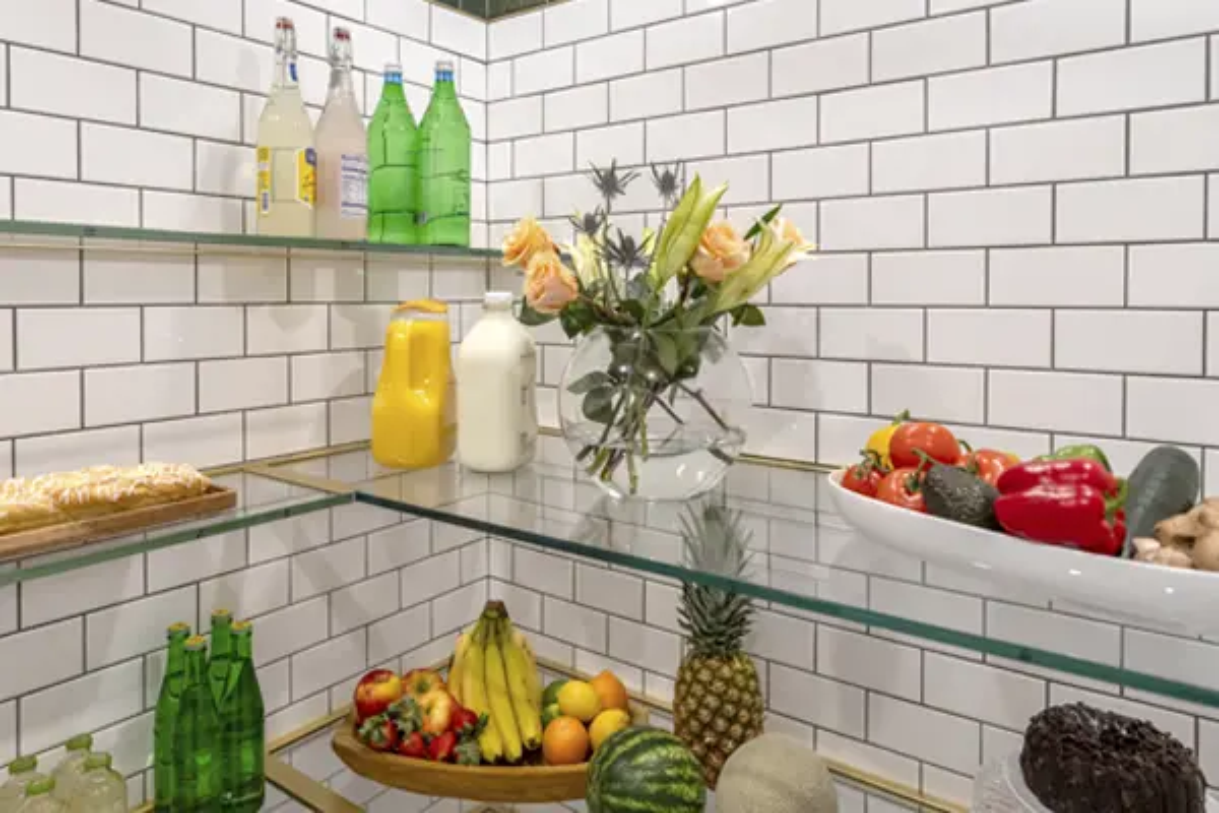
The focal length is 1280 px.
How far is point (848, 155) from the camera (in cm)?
174.9
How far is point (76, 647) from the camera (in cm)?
165.0
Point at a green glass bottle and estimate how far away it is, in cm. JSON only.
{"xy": [443, 165], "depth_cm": 190.0}
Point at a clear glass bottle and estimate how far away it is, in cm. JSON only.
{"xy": [285, 149], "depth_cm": 172.4}
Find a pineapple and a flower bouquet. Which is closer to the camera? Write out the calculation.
Pineapple: at (716, 647), depth ≈ 180.9 cm
Flower bouquet: at (655, 332), depth ≈ 157.0 cm
Depths: 157.0 < 180.9
Closer to the camera: flower bouquet
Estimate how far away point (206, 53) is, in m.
1.723
